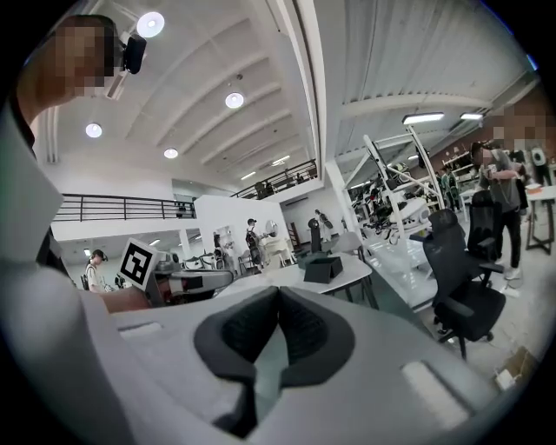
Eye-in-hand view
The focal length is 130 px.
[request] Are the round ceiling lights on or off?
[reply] switched on
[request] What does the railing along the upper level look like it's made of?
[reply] It looks like dark-painted metal.
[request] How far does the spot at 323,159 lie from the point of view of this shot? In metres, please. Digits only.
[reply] 3.09
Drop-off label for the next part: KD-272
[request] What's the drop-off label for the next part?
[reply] The drop-off label is KD-272.
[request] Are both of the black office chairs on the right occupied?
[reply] No, the black office chairs look empty.
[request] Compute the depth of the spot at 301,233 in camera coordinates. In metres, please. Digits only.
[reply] 6.06
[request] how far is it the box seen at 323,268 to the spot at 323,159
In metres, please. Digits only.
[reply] 3.11
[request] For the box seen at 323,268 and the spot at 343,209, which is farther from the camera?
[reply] spot at 343,209
